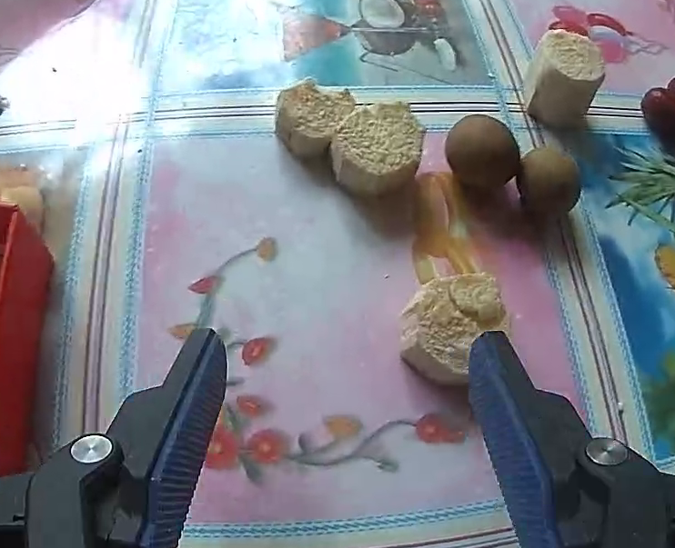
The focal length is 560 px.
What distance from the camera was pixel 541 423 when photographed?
3.50 inches

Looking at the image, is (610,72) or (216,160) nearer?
(216,160)

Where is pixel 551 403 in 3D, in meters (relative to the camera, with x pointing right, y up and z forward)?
(0.038, -0.024, 0.095)

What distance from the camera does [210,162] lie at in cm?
18.0

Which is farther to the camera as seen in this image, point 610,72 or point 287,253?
point 610,72

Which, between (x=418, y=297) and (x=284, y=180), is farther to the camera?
(x=284, y=180)

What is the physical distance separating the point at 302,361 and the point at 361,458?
0.103ft

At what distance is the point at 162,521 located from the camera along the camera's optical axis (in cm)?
7.6

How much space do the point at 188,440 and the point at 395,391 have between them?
0.238 feet

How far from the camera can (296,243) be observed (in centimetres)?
17.0

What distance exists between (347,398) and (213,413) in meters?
0.051

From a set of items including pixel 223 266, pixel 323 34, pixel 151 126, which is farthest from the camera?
pixel 323 34

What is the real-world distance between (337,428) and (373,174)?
0.242 feet

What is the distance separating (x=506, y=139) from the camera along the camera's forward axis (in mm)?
166

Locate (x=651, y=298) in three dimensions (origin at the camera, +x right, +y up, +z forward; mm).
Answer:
(106, -11, 169)

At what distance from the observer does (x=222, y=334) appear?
15.6cm

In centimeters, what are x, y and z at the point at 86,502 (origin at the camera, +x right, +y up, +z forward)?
(-3.6, -3.4, 7.0)

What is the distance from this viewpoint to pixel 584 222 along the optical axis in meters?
0.180

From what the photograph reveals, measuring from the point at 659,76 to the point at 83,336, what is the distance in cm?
25.6

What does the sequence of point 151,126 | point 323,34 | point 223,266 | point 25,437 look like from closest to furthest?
point 25,437, point 223,266, point 151,126, point 323,34

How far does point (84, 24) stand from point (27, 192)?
0.292ft

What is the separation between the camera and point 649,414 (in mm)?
151

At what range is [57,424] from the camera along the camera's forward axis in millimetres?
140
